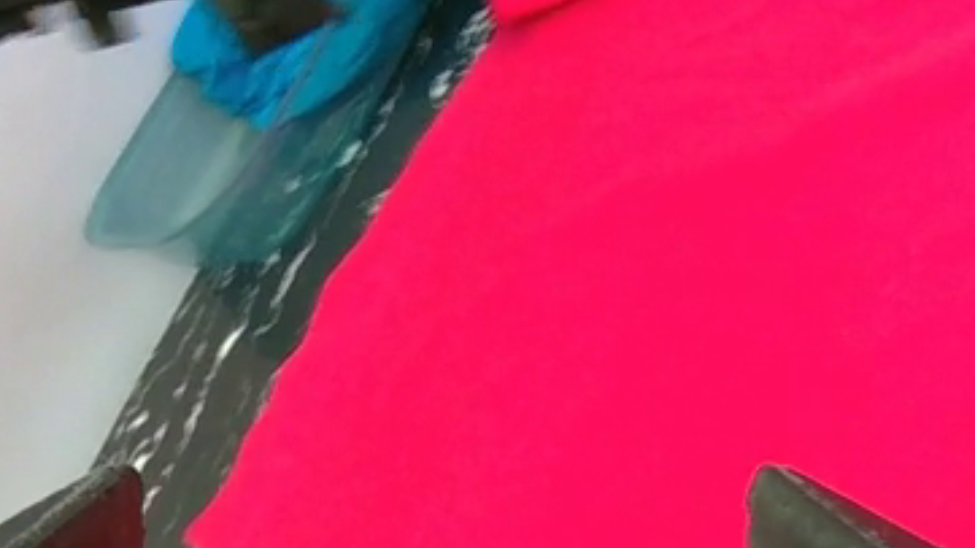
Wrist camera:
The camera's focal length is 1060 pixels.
Question: How far should the hand move laterally to line up with the red cloth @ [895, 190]? I need it in m. Just the number. Use signs: + is right.
Answer: 0.177

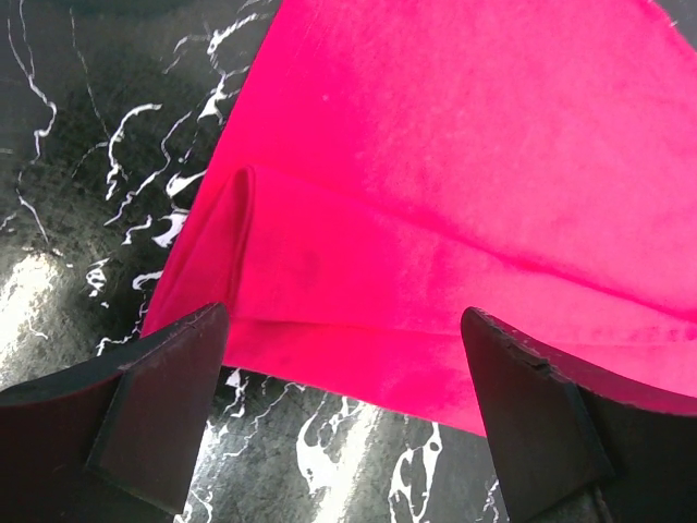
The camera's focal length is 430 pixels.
Question: How far should the hand move laterally to line up with the red cloth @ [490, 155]? I need it in m. Just the number. Positive means right.
Answer: 0.078

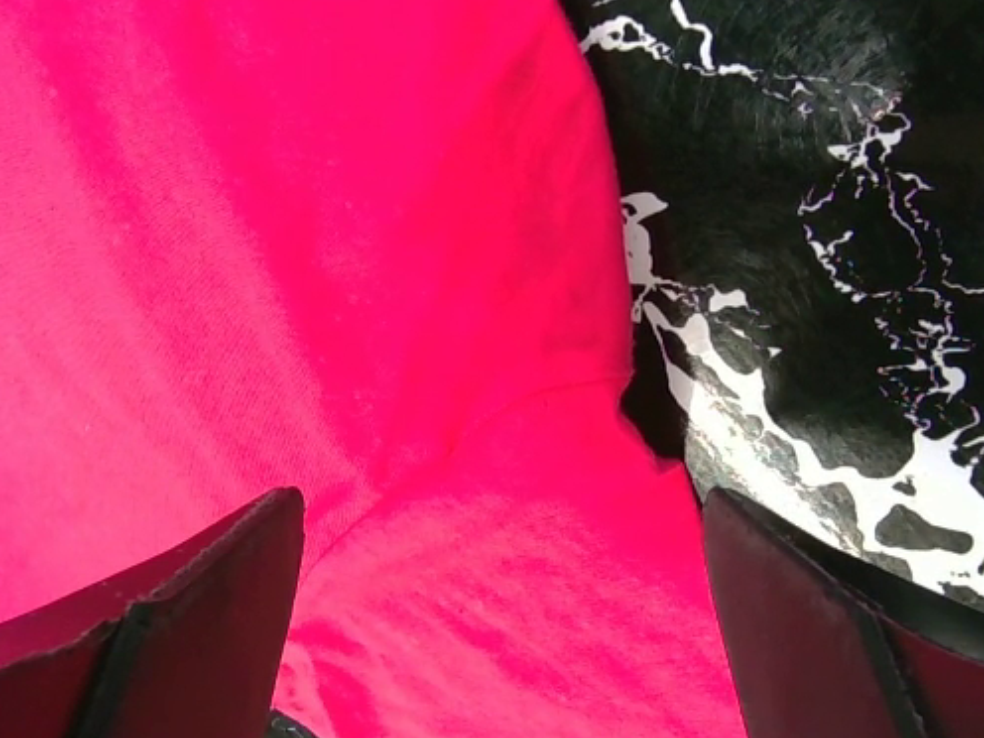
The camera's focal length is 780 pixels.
Question: How far should the hand move laterally to line up with the red cloth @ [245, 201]? I need it in m. Just the number. Positive means right.
Answer: -0.066

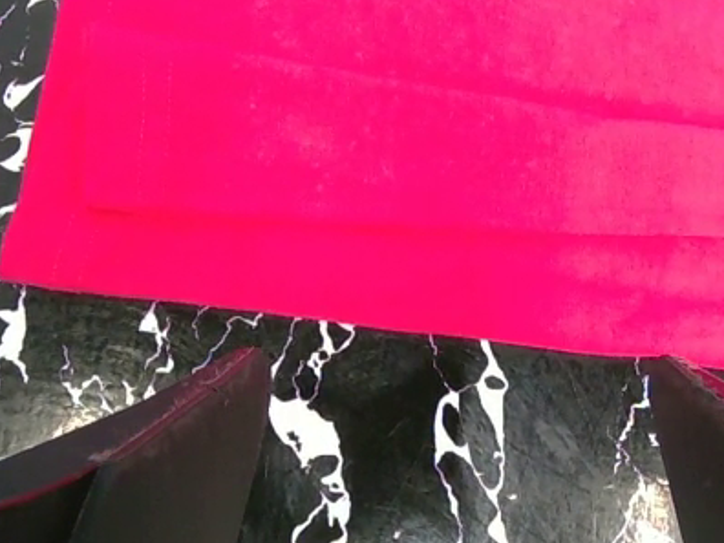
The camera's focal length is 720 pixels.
Question: How far should the hand move laterally to line up with the red cloth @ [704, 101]? I need it in m. Just the number. Count right as positive.
Answer: 0.095

